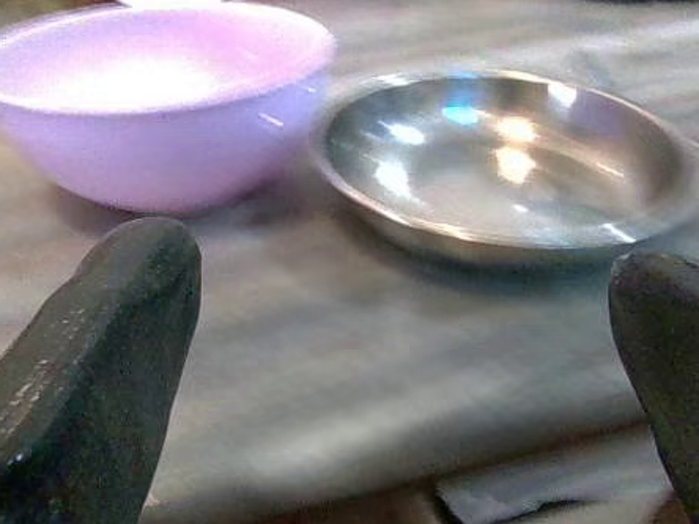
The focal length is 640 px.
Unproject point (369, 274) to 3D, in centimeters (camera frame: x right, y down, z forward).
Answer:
(0.8, 0.5, 24.6)

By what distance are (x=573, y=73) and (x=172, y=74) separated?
26.6 centimetres

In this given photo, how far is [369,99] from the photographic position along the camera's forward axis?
296 millimetres

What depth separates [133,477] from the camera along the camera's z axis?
0.078 meters

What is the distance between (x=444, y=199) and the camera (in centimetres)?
28.1

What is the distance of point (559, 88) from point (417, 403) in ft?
0.622

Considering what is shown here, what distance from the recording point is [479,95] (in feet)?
1.043

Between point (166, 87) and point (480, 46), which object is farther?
point (480, 46)

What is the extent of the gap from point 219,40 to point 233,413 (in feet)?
0.658

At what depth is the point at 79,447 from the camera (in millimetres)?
64

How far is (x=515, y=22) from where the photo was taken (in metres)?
0.517

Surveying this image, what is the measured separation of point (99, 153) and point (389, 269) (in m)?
0.112

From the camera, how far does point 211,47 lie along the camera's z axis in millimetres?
318

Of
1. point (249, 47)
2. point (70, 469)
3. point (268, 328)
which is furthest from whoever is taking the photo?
point (249, 47)

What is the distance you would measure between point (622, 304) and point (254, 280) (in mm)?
165

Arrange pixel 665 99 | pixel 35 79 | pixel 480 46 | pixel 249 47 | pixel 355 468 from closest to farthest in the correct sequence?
pixel 355 468 < pixel 35 79 < pixel 249 47 < pixel 665 99 < pixel 480 46

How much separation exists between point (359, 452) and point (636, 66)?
36.7cm

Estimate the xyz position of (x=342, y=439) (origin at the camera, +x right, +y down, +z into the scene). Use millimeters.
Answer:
(-2, 51, 189)

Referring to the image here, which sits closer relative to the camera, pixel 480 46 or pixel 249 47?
pixel 249 47

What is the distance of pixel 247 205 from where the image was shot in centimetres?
28.2

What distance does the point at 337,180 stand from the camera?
0.241 m

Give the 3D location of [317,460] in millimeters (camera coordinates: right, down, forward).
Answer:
(-9, 56, 185)

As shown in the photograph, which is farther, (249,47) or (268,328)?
(249,47)
